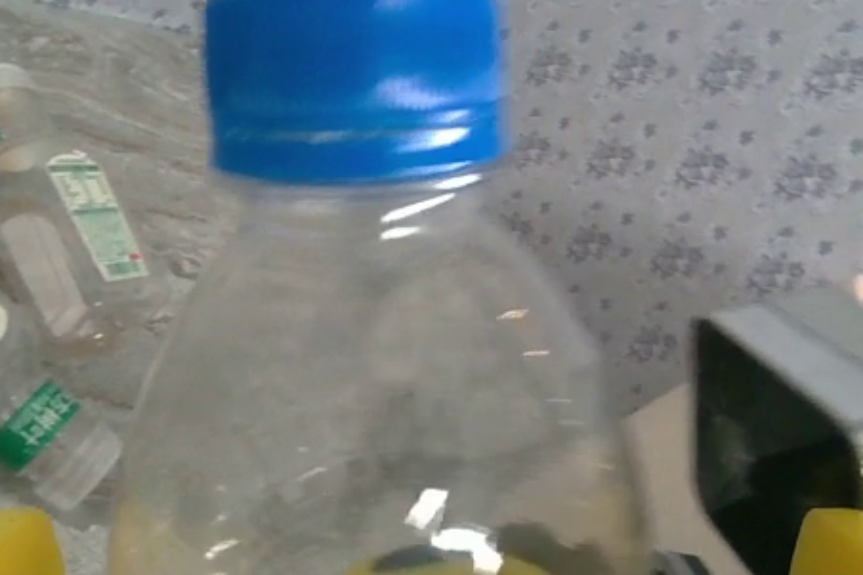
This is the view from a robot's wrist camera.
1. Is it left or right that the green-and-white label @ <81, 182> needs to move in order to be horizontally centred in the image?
right
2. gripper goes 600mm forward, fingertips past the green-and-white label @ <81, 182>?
yes
